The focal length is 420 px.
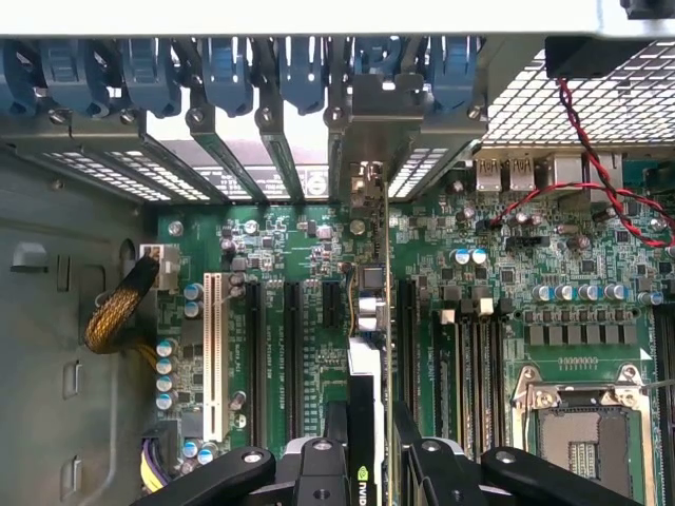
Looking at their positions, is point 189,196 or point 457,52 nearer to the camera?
point 457,52

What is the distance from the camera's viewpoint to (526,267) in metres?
0.230

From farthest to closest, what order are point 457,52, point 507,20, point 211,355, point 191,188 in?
point 211,355 > point 191,188 > point 457,52 > point 507,20

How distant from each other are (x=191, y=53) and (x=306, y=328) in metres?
0.151

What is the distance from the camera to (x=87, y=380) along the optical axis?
0.175m

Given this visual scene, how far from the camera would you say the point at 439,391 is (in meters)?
0.225

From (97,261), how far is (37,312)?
1.64 inches

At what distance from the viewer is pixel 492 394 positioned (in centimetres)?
22.4

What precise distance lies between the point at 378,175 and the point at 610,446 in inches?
7.81

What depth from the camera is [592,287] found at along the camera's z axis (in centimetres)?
22.8

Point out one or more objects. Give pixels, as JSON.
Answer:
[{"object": "gpu", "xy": [366, 365]}]

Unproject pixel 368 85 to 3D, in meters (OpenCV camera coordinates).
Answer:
(0.009, -0.049, 0.119)

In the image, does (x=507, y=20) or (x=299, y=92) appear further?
(x=299, y=92)

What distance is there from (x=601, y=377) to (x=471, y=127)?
182 mm

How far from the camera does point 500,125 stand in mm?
175

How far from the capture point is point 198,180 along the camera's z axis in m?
0.181

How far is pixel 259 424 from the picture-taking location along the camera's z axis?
223 mm

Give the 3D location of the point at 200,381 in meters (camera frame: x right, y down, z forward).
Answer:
(-0.073, 0.067, 0.223)
